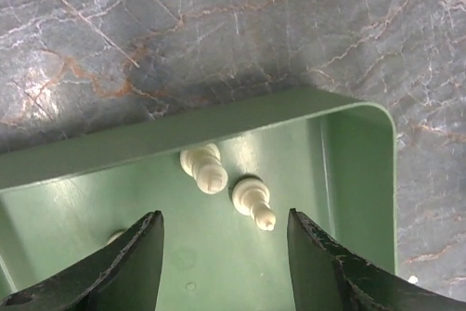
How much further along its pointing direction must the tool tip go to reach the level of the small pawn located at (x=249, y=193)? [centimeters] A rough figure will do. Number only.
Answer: 4
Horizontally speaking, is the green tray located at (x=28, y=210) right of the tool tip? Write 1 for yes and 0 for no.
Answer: 0
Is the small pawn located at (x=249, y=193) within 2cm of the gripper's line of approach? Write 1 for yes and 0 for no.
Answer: 0
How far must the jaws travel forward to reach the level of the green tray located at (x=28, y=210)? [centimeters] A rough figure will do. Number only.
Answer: 3
